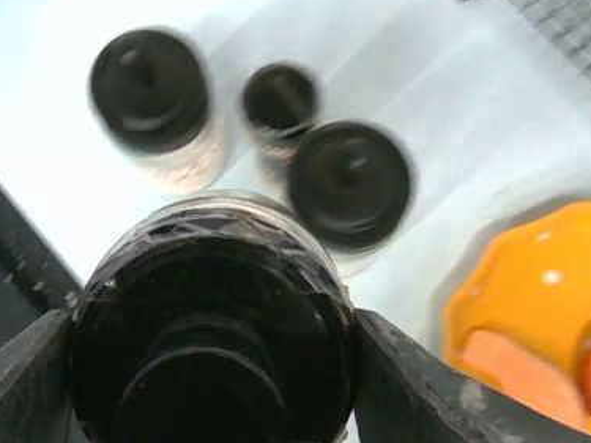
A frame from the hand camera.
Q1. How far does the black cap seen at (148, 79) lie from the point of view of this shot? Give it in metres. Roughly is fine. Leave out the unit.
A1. 0.34

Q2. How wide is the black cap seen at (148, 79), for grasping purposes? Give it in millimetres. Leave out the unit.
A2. 56

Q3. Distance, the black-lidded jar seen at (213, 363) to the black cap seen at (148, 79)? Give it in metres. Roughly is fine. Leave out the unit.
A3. 0.25

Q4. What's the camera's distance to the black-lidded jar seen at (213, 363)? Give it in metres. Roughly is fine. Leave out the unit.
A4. 0.11

